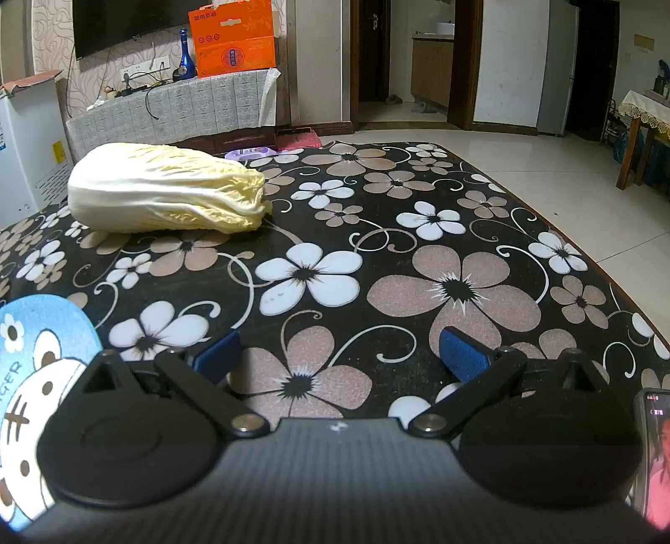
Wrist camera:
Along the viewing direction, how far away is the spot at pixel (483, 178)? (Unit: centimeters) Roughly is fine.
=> Approximately 33 cm.
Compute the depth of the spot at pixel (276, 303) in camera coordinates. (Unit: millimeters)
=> It's roughly 184 mm from the lens.
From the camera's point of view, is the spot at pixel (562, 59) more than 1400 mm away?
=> yep
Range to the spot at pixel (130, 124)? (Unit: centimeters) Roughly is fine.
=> Maybe 124 cm.
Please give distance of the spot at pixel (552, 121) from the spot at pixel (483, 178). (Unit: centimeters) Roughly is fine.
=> roughly 303 cm
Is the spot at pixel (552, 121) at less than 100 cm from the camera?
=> nope
